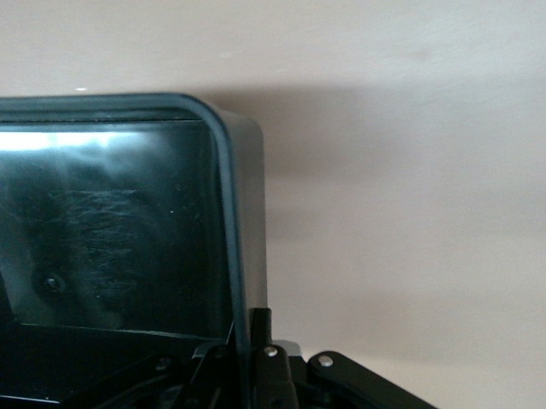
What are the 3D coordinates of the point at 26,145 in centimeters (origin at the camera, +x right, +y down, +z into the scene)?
(-15.5, -3.8, 20.4)

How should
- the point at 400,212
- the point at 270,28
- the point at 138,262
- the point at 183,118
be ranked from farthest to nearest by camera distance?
the point at 400,212
the point at 270,28
the point at 138,262
the point at 183,118

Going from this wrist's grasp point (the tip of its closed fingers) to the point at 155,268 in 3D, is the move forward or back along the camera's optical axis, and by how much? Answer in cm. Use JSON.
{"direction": "forward", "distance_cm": 6.0}

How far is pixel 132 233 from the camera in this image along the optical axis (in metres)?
0.22

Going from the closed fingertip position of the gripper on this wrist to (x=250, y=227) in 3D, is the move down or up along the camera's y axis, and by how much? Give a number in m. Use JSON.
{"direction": "up", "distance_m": 0.051}

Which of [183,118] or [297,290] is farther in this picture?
[297,290]

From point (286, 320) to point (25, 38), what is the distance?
0.35 meters

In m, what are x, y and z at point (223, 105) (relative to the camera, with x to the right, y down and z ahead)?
(-0.042, -0.083, 0.271)

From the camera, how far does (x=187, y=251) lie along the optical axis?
0.717 ft

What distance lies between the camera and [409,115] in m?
0.25

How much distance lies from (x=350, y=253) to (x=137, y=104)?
0.771 ft

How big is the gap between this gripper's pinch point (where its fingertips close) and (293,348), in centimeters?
17.8

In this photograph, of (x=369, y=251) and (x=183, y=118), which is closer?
(x=183, y=118)

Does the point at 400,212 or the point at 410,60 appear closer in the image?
the point at 410,60

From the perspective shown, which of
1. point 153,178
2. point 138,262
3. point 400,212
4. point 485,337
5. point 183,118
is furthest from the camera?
point 485,337

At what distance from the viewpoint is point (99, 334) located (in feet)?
0.80

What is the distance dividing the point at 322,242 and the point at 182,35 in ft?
0.68

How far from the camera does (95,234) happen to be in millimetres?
220

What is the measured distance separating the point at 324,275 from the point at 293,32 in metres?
0.21

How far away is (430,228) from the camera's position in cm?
27.8

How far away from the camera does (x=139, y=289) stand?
23.0 centimetres

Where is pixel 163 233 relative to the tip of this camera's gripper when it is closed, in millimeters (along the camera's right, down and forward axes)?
(-62, -42, 51)

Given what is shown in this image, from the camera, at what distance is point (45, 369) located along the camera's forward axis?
0.811ft

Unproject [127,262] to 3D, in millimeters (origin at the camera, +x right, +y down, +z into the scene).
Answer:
(-101, 38, 224)

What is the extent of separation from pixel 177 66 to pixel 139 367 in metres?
0.23

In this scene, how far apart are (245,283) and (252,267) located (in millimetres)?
15

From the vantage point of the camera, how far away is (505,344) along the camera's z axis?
0.30m
